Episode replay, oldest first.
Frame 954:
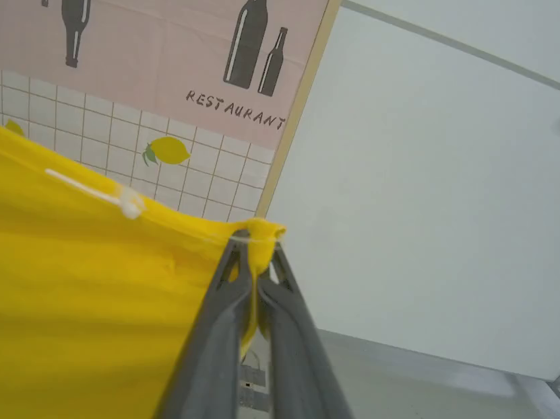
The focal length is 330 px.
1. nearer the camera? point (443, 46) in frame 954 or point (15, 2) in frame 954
point (15, 2) in frame 954
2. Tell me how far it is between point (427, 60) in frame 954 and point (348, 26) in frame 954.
17.7 centimeters
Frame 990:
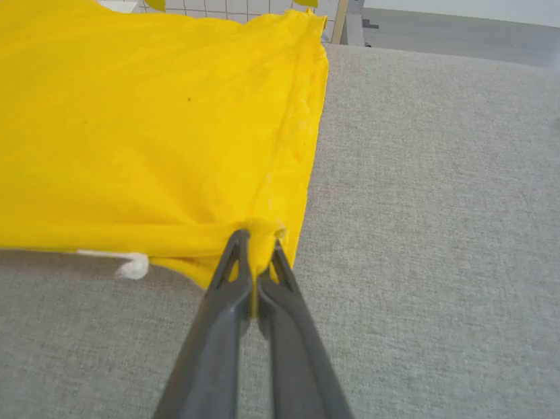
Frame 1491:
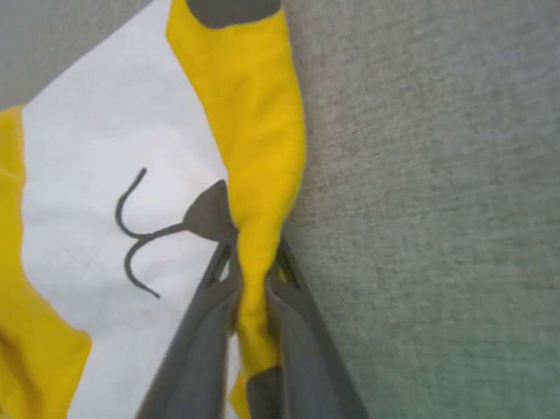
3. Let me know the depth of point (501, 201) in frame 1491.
7.4 centimeters
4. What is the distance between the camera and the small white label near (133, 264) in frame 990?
15.7 centimeters
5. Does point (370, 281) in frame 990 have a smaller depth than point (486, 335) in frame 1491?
no
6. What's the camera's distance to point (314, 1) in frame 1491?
9.8 centimeters
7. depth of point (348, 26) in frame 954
65.8 centimeters
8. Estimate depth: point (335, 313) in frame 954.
98.2 centimeters
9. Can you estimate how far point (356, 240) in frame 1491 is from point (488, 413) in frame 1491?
4.5 centimeters
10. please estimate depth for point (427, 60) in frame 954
70.0 centimeters
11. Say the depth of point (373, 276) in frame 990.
17.4 centimeters
